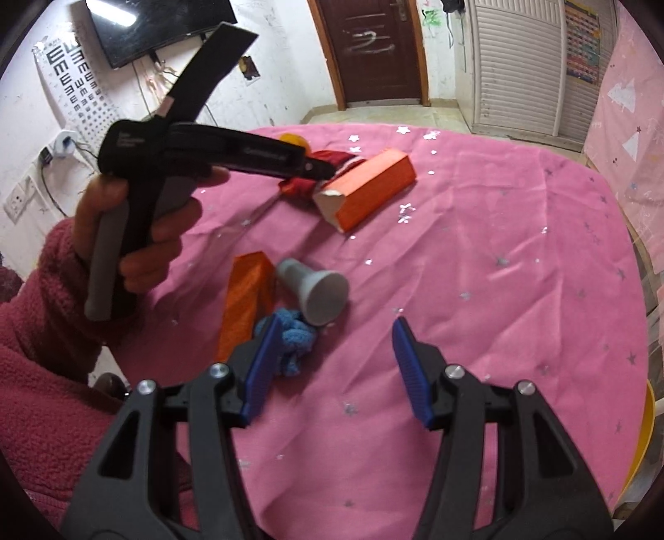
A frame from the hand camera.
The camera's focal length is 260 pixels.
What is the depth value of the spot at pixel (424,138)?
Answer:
0.26 m
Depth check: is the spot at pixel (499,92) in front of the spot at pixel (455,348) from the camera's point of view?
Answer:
nope
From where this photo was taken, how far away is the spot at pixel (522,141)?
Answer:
1.40 m
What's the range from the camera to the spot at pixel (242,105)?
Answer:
1.32 m
